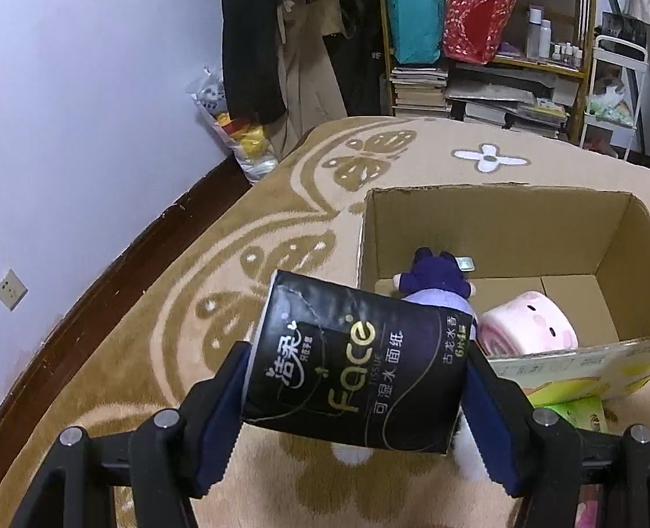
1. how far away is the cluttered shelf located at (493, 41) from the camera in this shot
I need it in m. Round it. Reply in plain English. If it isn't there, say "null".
It's 0.82 meters away.
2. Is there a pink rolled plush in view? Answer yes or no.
Yes
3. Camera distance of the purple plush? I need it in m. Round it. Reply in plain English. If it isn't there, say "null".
The camera is 0.27 meters from the purple plush.
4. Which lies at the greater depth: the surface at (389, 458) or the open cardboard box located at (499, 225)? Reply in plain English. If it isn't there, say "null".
Farther: the open cardboard box located at (499, 225)
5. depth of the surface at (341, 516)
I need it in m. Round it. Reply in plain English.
Close to 0.20 meters.
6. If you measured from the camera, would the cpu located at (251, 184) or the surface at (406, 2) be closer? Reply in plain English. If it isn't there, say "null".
null
